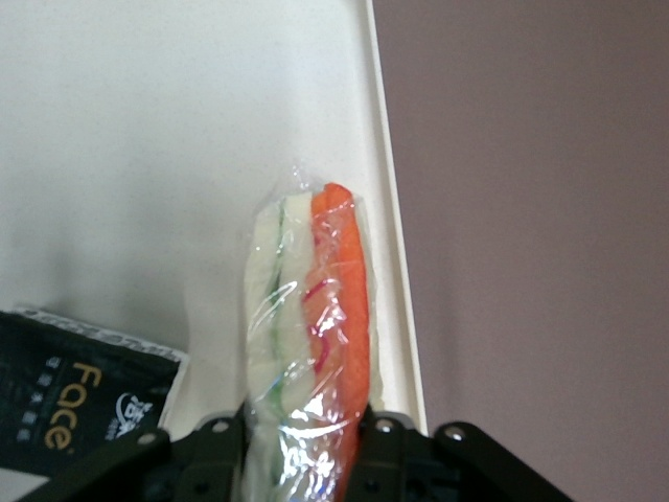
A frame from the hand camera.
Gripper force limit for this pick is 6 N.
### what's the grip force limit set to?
The gripper force limit is 6 N.

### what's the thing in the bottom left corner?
It's a black packet with gold and white printing on it.

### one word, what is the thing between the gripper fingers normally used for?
Eating

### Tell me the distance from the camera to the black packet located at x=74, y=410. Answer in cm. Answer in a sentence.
Its depth is about 15.2 cm.

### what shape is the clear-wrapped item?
It's long and narrow, running roughly up and down the picture.

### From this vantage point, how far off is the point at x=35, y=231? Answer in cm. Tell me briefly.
Estimated at 17.8 cm.

